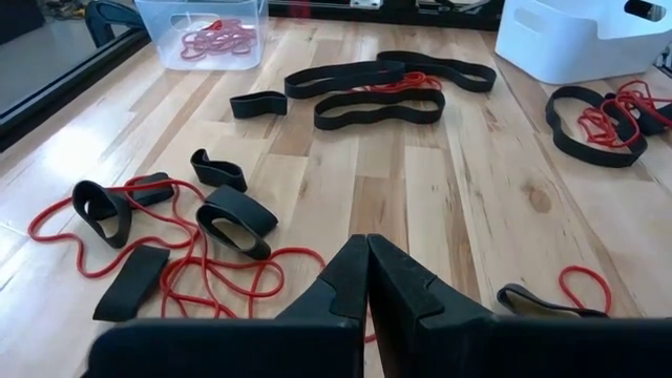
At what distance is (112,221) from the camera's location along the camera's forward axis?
246mm

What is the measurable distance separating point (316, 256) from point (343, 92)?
0.759 ft

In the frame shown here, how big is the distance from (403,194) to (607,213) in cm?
16.2

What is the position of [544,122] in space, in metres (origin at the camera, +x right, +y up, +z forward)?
(0.222, 0.075, 0.364)

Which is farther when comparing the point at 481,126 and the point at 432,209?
the point at 481,126

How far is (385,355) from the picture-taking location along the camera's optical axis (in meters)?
0.080

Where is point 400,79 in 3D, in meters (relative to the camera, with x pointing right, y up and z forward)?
(0.075, 0.136, 0.409)

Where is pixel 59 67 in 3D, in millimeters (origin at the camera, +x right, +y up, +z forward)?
(-1879, 836, 2266)

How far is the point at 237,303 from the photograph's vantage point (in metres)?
0.205

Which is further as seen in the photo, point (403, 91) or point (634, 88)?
point (634, 88)

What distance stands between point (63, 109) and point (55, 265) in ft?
0.711

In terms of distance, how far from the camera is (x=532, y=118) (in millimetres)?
368

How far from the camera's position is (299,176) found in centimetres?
29.1

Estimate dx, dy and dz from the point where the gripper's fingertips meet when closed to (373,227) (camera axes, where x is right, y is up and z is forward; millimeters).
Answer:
(16, -7, 144)

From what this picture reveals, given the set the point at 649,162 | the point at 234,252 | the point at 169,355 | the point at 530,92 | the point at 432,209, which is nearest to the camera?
the point at 169,355

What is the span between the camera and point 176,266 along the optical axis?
218mm

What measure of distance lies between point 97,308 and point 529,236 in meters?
0.282

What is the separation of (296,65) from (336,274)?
1.372ft

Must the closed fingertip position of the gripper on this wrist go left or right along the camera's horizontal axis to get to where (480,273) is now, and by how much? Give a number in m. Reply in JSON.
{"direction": "right", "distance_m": 0.085}

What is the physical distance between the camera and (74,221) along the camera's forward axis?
248mm

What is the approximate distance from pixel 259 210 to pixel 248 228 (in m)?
0.020

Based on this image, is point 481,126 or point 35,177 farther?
point 481,126

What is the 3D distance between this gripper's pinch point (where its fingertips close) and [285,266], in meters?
0.129

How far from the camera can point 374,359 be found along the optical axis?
0.185m

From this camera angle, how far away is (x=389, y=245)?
96 millimetres

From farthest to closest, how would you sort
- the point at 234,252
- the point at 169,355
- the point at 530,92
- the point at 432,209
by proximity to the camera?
the point at 530,92
the point at 432,209
the point at 234,252
the point at 169,355

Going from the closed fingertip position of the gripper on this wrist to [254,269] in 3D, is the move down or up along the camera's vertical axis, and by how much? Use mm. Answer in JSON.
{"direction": "down", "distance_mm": 32}
